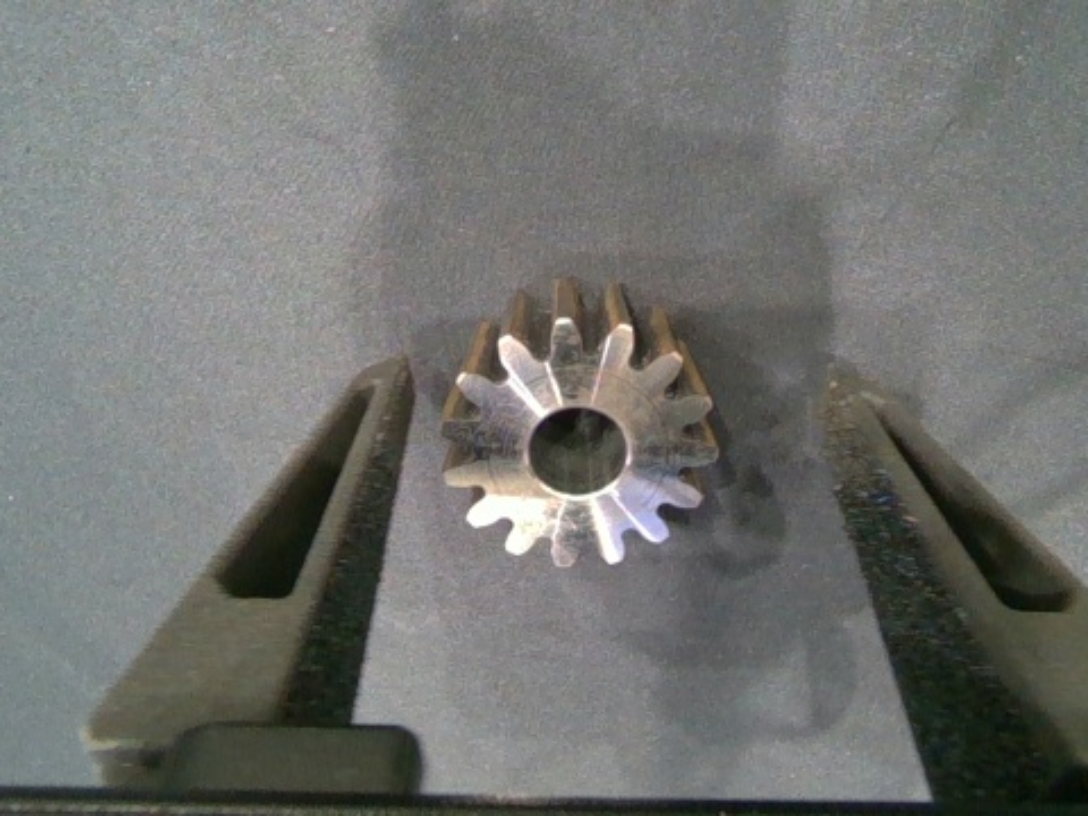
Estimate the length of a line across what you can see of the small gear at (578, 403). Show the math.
Physical size ≈ 4.4 cm
Edges: (573, 281), (585, 548)
Size in the image = √((585 - 573)² + (548 - 281)²) = 267 px
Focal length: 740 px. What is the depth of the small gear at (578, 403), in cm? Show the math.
Distance = focal length × physical size / size in the image = 740 × 4.4 / 267 = 12.2 cm
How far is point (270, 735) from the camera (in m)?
0.063
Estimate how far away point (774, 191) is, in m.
0.123
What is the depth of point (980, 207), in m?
0.123
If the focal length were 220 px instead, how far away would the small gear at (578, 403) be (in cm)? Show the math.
Distance = focal length × physical size / size in the image = 220 × 4.4 / 267 = 3.6 cm
